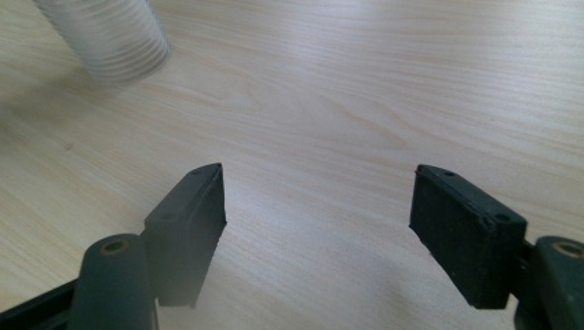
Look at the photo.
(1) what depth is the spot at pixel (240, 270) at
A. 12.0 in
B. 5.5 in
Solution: B
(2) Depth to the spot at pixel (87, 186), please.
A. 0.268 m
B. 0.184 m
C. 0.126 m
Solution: B
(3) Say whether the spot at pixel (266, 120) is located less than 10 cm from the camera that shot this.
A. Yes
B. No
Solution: B
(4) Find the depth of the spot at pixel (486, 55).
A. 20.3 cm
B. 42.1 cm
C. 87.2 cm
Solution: A
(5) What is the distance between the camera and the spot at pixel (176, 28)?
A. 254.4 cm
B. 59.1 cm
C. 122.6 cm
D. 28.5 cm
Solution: D
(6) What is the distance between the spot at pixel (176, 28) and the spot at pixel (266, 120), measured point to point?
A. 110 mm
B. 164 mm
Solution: B
